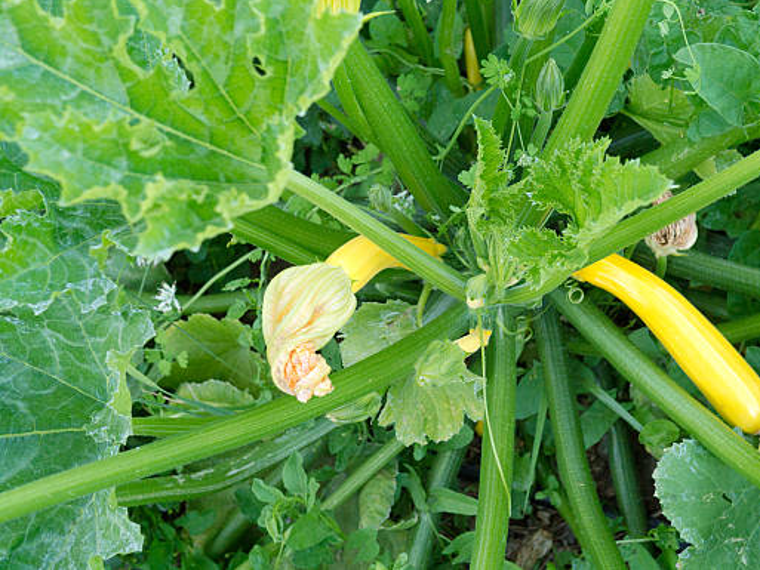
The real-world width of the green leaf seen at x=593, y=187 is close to 92 mm.
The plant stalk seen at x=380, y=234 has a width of 15 mm.
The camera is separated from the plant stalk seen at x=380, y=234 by 990 mm.
